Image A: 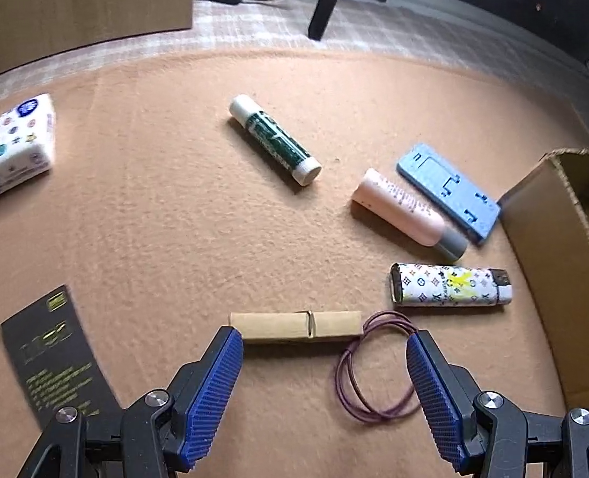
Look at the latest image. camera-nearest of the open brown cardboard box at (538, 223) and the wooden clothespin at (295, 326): wooden clothespin
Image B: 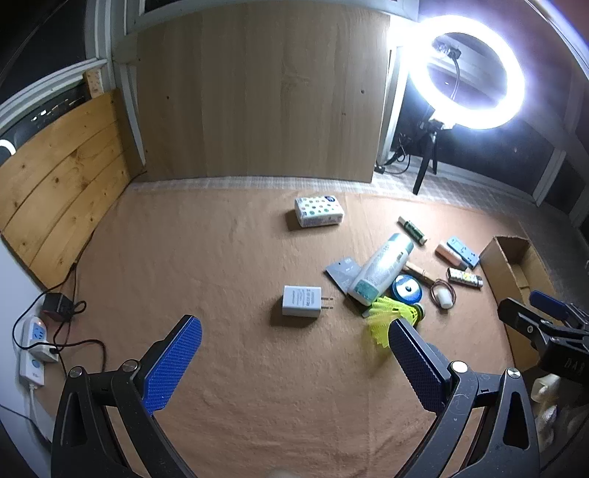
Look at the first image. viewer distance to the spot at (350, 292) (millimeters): 160
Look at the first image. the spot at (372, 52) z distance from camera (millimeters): 268
